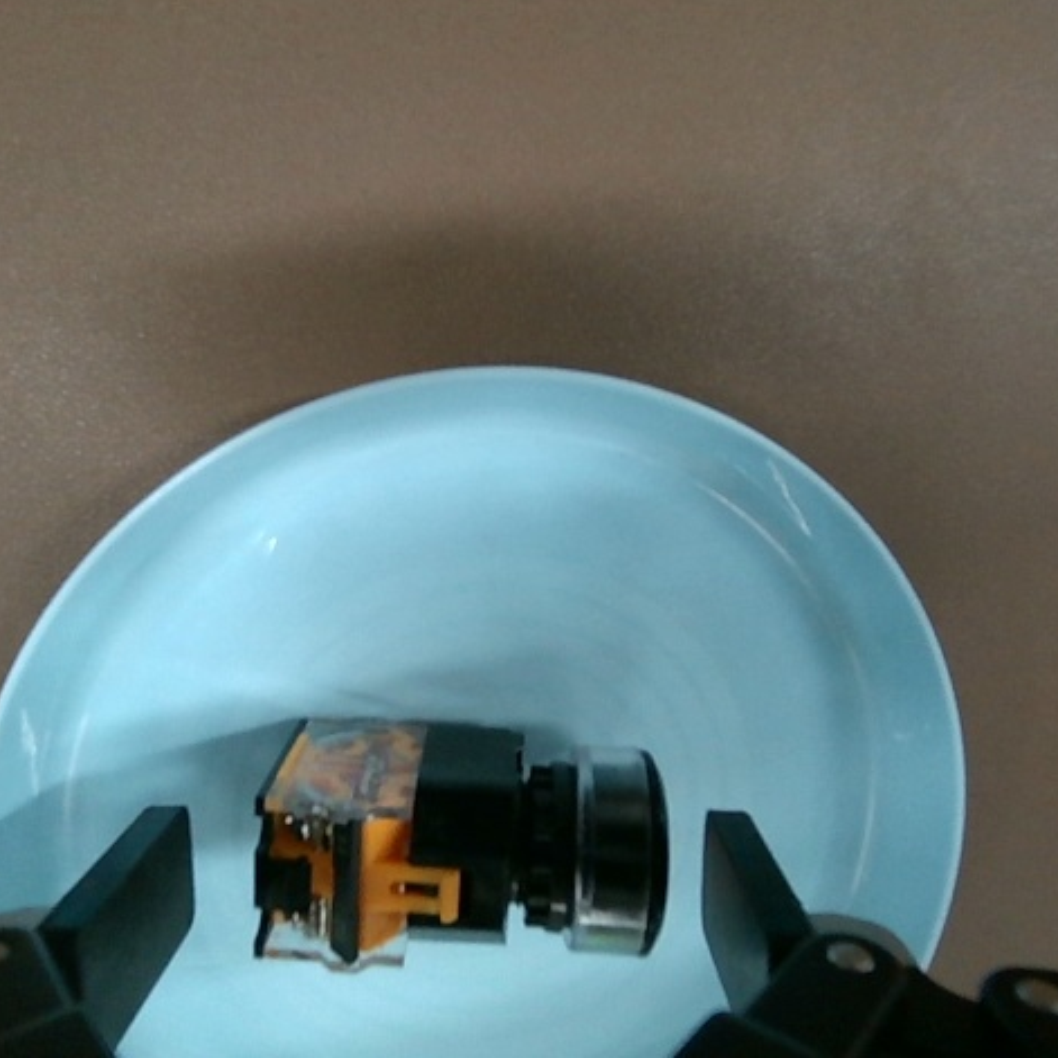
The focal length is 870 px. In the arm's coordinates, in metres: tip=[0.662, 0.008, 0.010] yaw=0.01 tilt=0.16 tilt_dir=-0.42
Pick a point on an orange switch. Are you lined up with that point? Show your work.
Orange switch: at (450, 845)
Spot straight below the gripper: (446, 857)
Offset right in the image ≈ -0.001 m
Offset up in the image ≈ 0.015 m
Image right, in the arm's axes = (cos(yaw), sin(yaw)) = (cos(0.01), sin(0.01)) = (1.000, 0.010)
Image up, in the arm's axes = (-sin(yaw), cos(yaw)) = (-0.010, 1.000)
Move = offset right × image right + offset up × image up = -0.001 × (1.000, 0.010) + 0.015 × (-0.010, 1.000) = (-0.001, 0.015) m
New position = tip + move = (0.662, 0.008) + (-0.001, 0.015) = (0.661, 0.023) m
Distance to move = √((-0.001)² + 0.015²) = 0.015 m
Lined up (within 0.02 m)? 0.015 < 0.02, so yes
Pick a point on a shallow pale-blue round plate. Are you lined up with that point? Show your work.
Shallow pale-blue round plate: at (450, 497)
Spot straight below the gripper: (446, 857)
Offset right in the image ≈ 0.004 m
Offset up in the image ≈ 0.068 m
Image right, in the arm's axes = (cos(yaw), sin(yaw)) = (cos(0.01), sin(0.01)) = (1.000, 0.010)
Image up, in the arm's axes = (-sin(yaw), cos(yaw)) = (-0.010, 1.000)
Move = offset right × image right + offset up × image up = 0.004 × (1.000, 0.010) + 0.068 × (-0.010, 1.000) = (0.003, 0.068) m
New position = tip + move = (0.662, 0.008) + (0.003, 0.068) = (0.665, 0.076) m
Distance to move = √(0.003² + 0.068²) = 0.068 m
Lined up (within 0.02 m)? 0.068 ≥ 0.02, so no
